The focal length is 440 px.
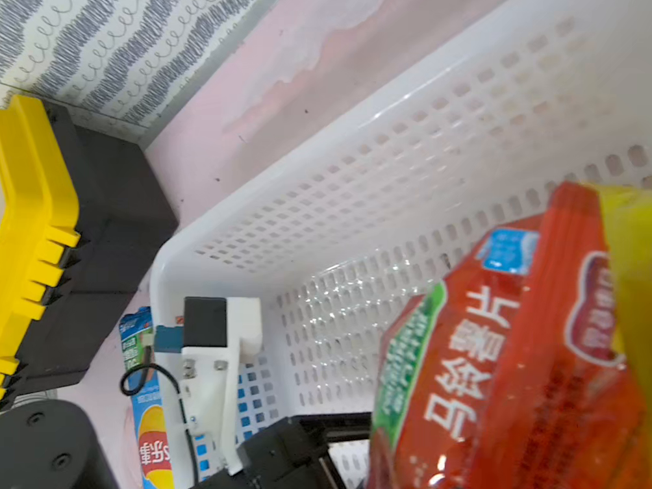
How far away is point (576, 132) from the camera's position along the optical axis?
0.863 feet

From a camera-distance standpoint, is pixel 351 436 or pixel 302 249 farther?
pixel 302 249

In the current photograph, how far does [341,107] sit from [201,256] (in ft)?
0.54

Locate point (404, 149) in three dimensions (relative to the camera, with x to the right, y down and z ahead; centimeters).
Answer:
(3.9, -4.8, 25.4)

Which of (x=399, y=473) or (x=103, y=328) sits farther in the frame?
(x=103, y=328)

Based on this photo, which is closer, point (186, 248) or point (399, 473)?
point (399, 473)

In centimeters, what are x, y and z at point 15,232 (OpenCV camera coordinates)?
(-28.0, -1.1, 34.6)

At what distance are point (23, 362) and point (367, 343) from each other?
0.41m

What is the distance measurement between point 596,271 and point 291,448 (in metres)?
0.14

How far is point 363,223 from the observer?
1.040ft

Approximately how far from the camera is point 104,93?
0.48 m

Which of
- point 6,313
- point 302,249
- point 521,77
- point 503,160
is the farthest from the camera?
point 6,313

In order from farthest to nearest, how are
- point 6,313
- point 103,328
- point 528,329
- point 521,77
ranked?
point 103,328 → point 6,313 → point 521,77 → point 528,329

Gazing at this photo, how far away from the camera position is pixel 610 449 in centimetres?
11.0

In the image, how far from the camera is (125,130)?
1.771ft

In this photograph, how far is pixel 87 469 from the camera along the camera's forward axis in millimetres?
131

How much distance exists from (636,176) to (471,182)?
0.07 metres

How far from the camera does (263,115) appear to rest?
419 mm

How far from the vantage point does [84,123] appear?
50.5 centimetres

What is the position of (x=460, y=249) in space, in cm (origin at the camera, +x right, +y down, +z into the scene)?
(8.3, 0.3, 30.6)

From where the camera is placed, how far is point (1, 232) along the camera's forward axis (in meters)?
0.35

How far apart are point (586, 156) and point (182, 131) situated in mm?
383

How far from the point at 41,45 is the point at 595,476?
50.0cm
